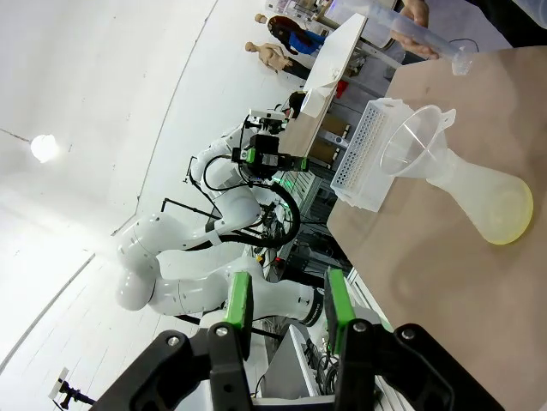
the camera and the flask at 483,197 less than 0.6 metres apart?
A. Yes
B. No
A
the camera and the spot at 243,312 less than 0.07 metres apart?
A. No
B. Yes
A
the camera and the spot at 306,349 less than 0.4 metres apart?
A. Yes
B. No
B
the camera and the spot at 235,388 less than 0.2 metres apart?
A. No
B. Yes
B
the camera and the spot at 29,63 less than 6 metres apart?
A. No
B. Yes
B
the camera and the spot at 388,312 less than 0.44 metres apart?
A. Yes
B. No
B
